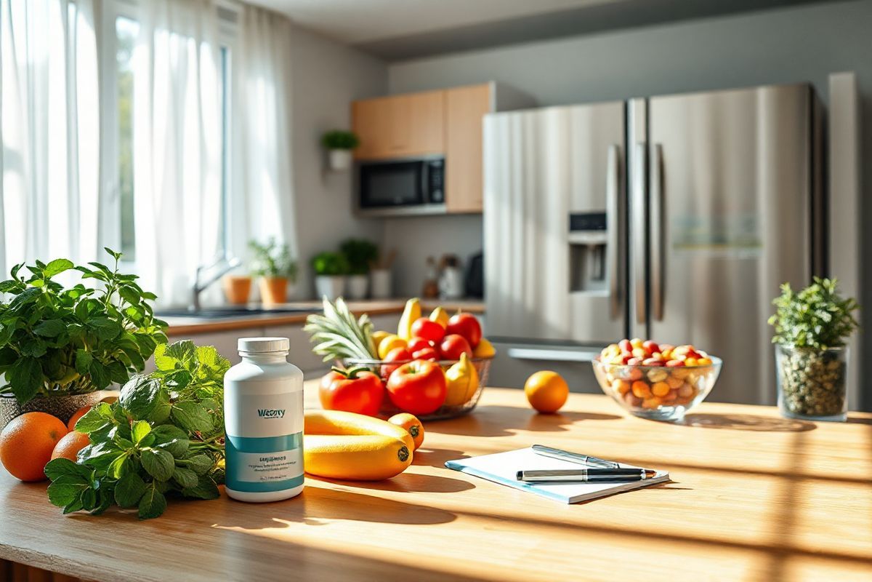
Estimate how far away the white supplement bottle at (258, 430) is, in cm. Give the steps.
Edges: (264, 337), (264, 502)
True size: about 19.3 cm
Size in the image = 502 - 337 = 165 px
Focal length: about 790 px
Distance = focal length * true size / size in the image = 790 * 19.3 / 165 = 92.4 cm
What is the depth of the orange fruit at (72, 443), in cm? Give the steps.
Edges: (74, 430), (52, 459)
True size: about 4.6 cm
Size in the image = sqrt((74 - 52)^2 + (459 - 430)^2) = 36 px
Distance = focal length * true size / size in the image = 790 * 4.6 / 36 = 100.9 cm
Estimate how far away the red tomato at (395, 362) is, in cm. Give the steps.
Edges: (380, 375), (410, 351)
True size: about 7.2 cm
Size in the image = sqrt((410 - 380)^2 + (375 - 351)^2) = 38 px
Distance = focal length * true size / size in the image = 790 * 7.2 / 38 = 149.7 cm
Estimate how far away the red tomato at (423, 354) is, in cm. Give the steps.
Edges: (411, 353), (438, 354)
True size: about 5.0 cm
Size in the image = sqrt((438 - 411)^2 + (354 - 353)^2) = 27 px
Distance = focal length * true size / size in the image = 790 * 5.0 / 27 = 146.3 cm
